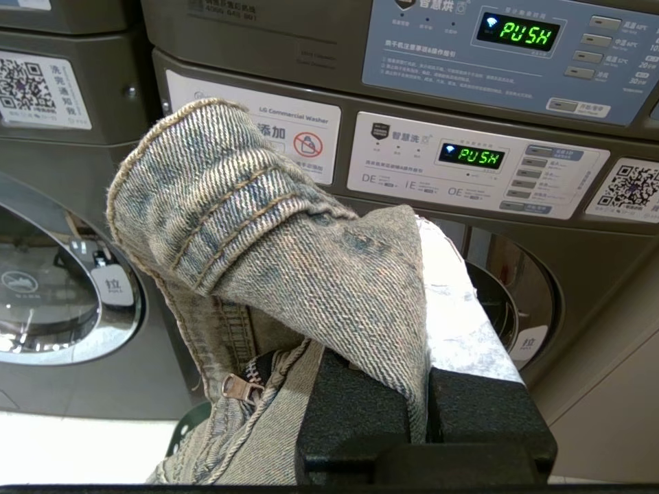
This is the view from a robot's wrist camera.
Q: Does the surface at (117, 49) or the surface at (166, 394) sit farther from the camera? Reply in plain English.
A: My answer is the surface at (166, 394).
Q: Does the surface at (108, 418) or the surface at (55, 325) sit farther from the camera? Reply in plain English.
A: My answer is the surface at (108, 418).
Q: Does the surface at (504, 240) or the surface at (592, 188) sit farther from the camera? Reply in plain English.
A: My answer is the surface at (504, 240).
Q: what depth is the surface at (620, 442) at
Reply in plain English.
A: Somewhere near 1002 millimeters.
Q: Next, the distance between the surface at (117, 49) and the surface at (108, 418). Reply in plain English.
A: That's roughly 1015 millimeters.
